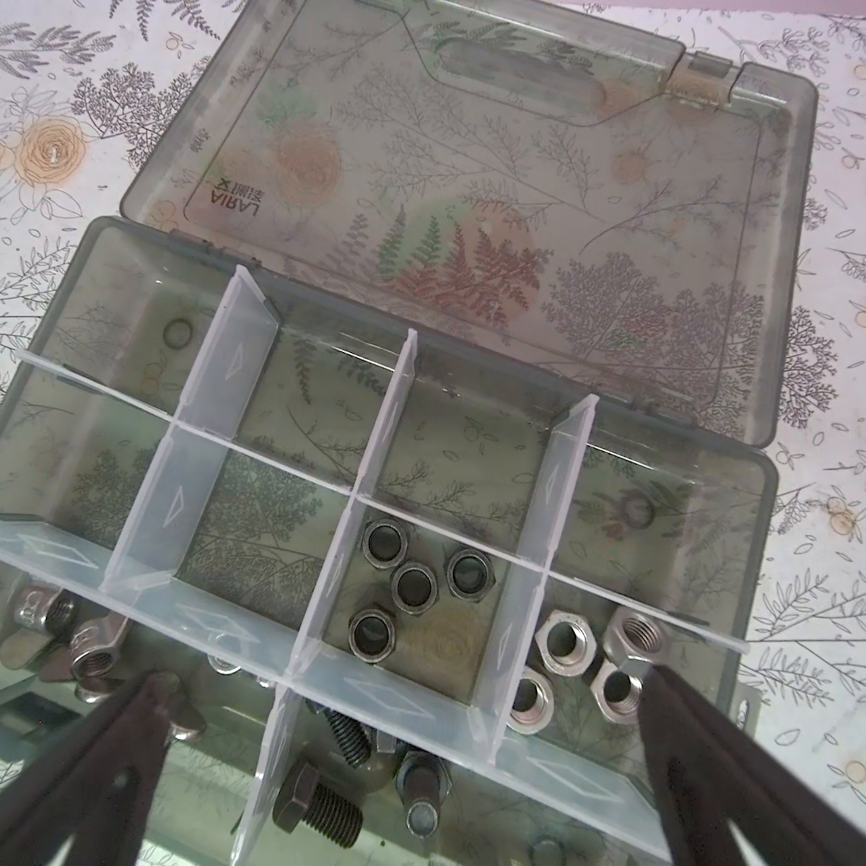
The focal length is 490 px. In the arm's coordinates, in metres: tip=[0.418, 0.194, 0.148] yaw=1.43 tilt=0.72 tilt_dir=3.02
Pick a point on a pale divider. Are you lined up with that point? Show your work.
Pale divider: pixel (495, 711)
Where the gripper would land, going straight down: (411, 621)
Offset right in the image ≈ 0.031 m
Offset up in the image ≈ -0.023 m
Image right, in the arm's axes = (cos(yaw), sin(yaw)) = (cos(1.43), sin(1.43)) = (0.140, 0.990)
Image up, in the arm's axes = (-sin(yaw), cos(yaw)) = (-0.990, 0.140)
Move = offset right * image right + offset up * image up = 0.031 * (0.140, 0.990) + (-0.023) * (-0.990, 0.140) = (0.027, 0.027) m
New position = tip + move = (0.418, 0.194) + (0.027, 0.027) = (0.445, 0.221) m
Length of the move = sqrt(0.027^2 + 0.027^2) = 0.038 m
Lined up (within 0.02 m)? 0.038 >= 0.02, so no
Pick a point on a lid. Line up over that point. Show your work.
Lid: pixel (538, 182)
Where the gripper would land, going straight down: (411, 621)
Offset right in the image ≈ 0.069 m
Offset up in the image ≈ 0.210 m
Image right, in the arm's axes = (cos(yaw), sin(yaw)) = (cos(1.43), sin(1.43)) = (0.140, 0.990)
Image up, in the arm's axes = (-sin(yaw), cos(yaw)) = (-0.990, 0.140)
Move = offset right * image right + offset up * image up = 0.069 * (0.140, 0.990) + 0.210 * (-0.990, 0.140) = (-0.198, 0.098) m
New position = tip + move = (0.418, 0.194) + (-0.198, 0.098) = (0.220, 0.292) m
Length of the move = sqrt((-0.198)^2 + 0.098^2) = 0.221 m
Lined up before moving (within 0.02 m)? 0.221 >= 0.02, so no
